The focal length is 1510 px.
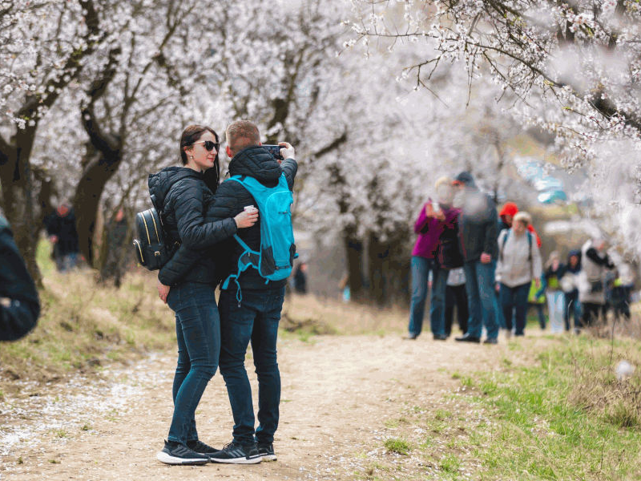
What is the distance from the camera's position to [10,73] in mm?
15447

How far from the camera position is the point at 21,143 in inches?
803

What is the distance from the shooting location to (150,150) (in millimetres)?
27948

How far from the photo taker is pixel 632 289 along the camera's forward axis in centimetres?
3001

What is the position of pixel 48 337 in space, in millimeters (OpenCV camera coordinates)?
(-3094, 1098, 17244)

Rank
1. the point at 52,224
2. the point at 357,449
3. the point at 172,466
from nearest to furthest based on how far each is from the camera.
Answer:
the point at 172,466 → the point at 357,449 → the point at 52,224

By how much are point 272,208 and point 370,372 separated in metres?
7.11

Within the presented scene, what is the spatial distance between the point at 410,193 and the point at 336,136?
5.46 meters

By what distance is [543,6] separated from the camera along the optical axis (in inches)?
461

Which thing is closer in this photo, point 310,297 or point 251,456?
point 251,456

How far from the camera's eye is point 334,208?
45.8 metres

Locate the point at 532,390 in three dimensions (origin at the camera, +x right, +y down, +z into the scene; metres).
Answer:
(1.98, 1.39, 14.11)

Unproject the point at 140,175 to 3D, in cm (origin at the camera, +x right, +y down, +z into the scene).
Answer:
(-320, -115, 2700)

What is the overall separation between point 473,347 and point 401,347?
36.1 inches

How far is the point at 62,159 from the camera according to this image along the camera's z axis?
4300 centimetres

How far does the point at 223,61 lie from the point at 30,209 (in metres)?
11.5

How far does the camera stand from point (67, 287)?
848 inches

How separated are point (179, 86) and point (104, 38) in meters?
5.05

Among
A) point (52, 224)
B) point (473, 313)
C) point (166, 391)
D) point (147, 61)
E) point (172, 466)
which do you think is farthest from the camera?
point (52, 224)

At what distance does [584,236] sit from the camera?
2171 inches

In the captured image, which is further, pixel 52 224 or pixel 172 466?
pixel 52 224

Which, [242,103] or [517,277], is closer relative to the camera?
[517,277]

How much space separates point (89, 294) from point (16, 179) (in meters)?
1.94
